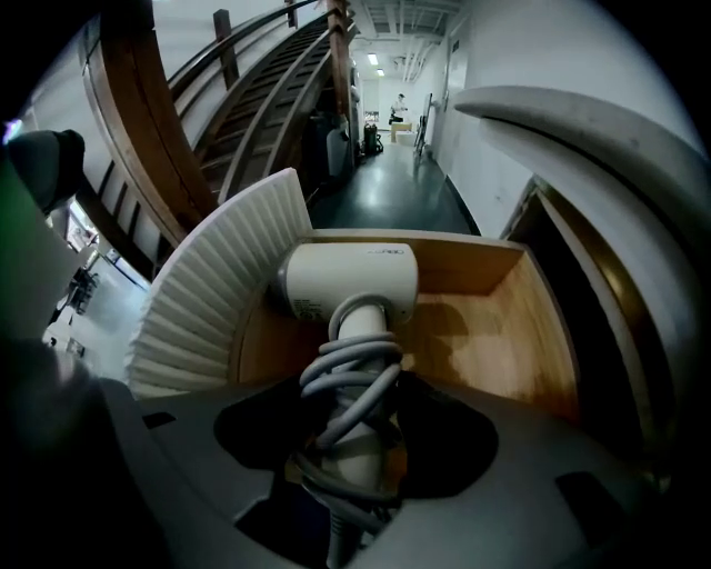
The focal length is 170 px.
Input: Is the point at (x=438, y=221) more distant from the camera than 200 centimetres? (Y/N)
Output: N
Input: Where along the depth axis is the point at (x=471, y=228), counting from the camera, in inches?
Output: The camera is 43.7 inches from the point at (x=471, y=228).
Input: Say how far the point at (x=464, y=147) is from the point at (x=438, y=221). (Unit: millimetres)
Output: Best guess: 912 millimetres.
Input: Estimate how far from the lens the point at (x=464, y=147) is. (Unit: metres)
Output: Approximately 1.145 metres.
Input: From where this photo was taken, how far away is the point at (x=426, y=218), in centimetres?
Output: It's 125.4 centimetres away.
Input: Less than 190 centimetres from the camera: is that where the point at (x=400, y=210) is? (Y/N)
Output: Y
